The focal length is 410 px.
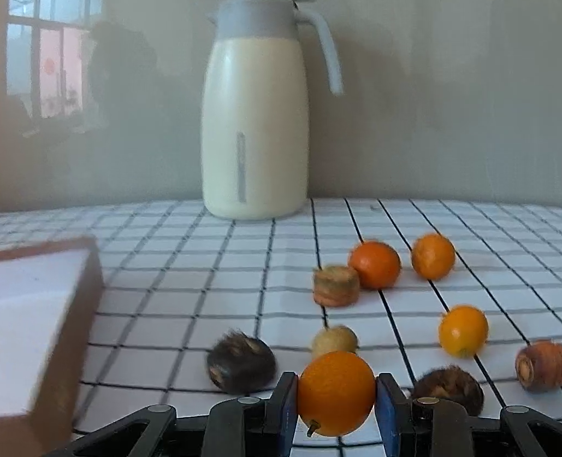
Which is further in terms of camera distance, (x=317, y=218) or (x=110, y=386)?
(x=317, y=218)

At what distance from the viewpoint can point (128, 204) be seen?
0.582 m

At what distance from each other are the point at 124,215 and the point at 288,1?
34.1 cm

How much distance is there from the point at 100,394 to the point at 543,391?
264 mm

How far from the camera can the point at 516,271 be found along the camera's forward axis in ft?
1.146

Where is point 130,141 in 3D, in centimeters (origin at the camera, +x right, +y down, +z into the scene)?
(-23.0, -13.5, 58.4)

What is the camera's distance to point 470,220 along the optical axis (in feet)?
1.612

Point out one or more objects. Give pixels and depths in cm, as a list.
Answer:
- orange [337, 392]: 12.5 cm

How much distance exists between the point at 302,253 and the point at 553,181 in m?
0.475

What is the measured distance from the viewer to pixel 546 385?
18.3 cm

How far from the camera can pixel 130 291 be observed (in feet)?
1.077

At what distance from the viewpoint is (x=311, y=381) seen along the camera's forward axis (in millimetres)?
130

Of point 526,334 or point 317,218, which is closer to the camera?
point 526,334

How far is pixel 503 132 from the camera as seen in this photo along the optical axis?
55.3cm

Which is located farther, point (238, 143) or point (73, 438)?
point (238, 143)

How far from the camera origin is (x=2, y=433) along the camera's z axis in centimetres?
12.7

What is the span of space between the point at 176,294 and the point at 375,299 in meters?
0.159

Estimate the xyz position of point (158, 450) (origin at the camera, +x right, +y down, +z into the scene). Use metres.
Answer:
(-0.028, 0.047, 0.077)
